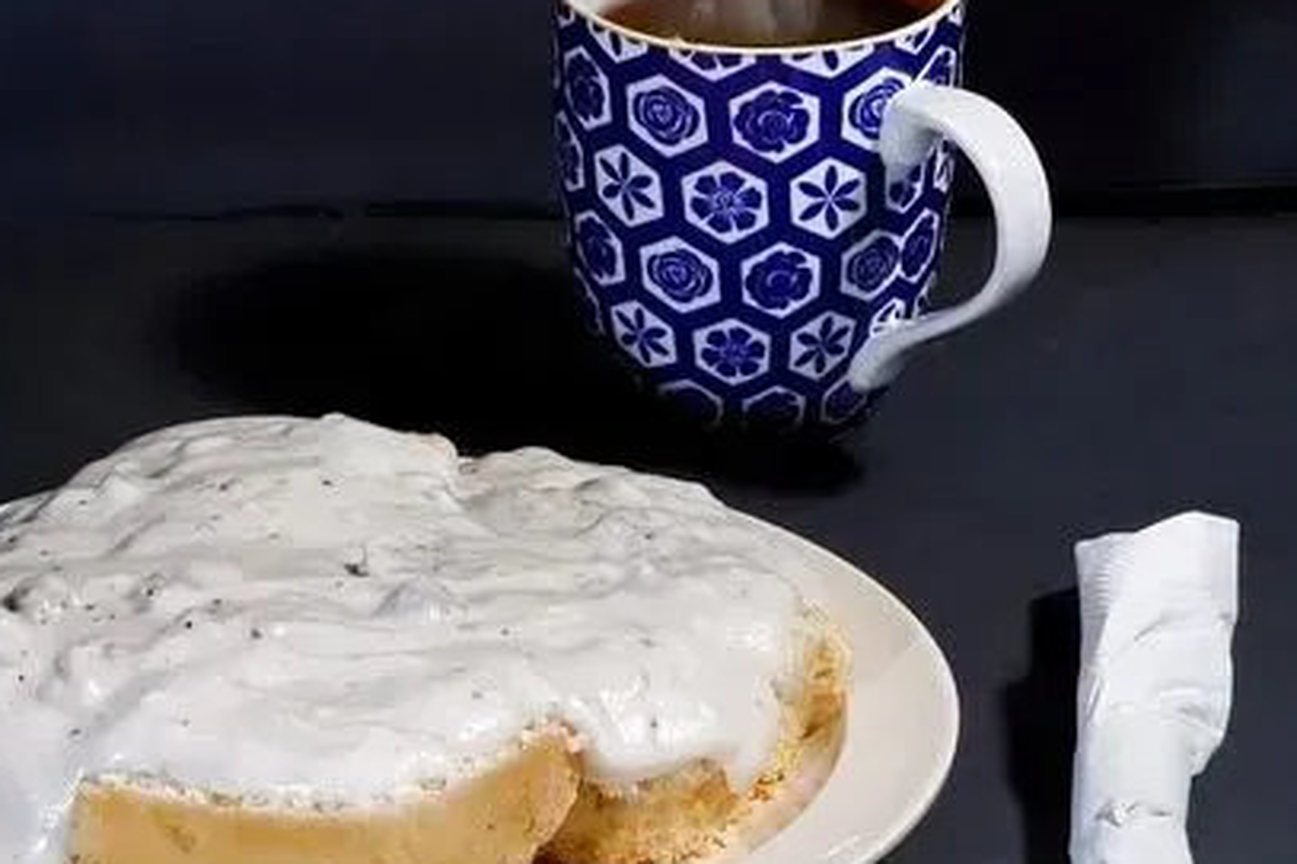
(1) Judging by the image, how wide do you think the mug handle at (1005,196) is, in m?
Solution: 0.038 metres.
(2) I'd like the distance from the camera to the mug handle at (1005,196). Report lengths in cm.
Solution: 104.3 centimetres.
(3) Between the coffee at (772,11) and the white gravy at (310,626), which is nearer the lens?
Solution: The white gravy.
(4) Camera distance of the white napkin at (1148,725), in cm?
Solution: 96.6 centimetres.
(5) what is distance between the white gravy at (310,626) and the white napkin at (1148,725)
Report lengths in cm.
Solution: 17.8 centimetres.
